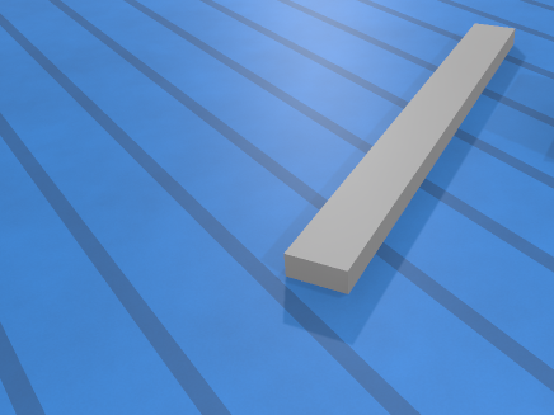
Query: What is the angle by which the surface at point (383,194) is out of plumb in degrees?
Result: 90 deg
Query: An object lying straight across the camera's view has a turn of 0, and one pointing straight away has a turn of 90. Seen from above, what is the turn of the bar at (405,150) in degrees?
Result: 61 deg
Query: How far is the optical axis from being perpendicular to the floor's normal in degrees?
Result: 35 deg
